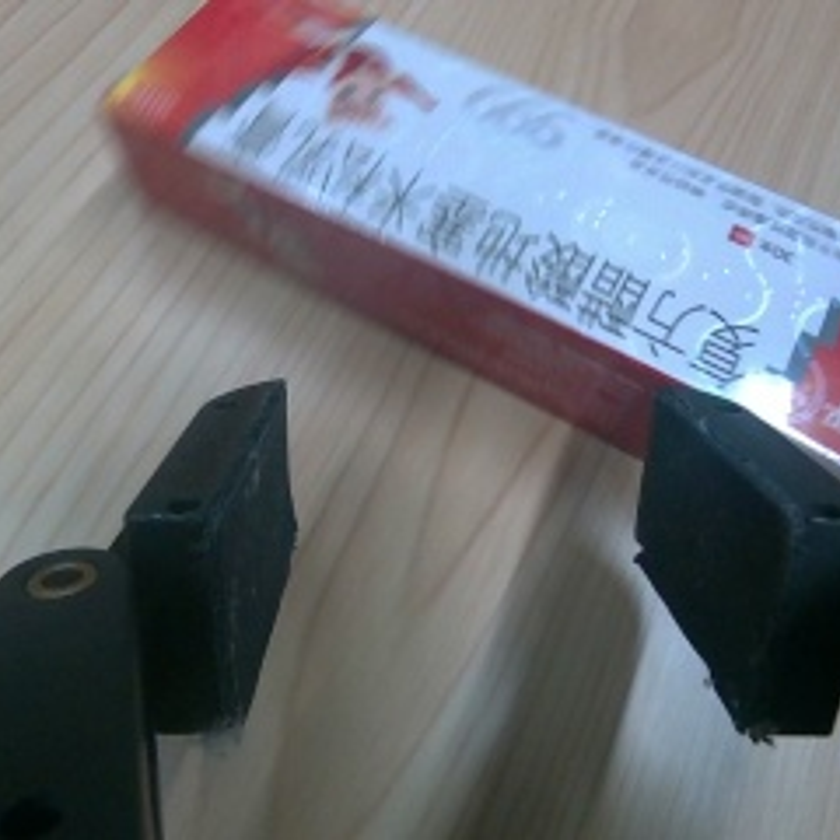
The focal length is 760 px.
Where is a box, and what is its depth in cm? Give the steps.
Location: (572, 253)
Endpoints: (530, 397), (642, 137)
Apparent span = sqrt((642 - 530)^2 + (397 - 137)^2) = 283 px
True span ≈ 4.4 cm
Distance = focal length * true span / apparent span = 760 * 4.4 / 283 = 11.8 cm
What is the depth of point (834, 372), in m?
0.10
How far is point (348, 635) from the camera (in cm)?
10.7
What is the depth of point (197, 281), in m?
0.13
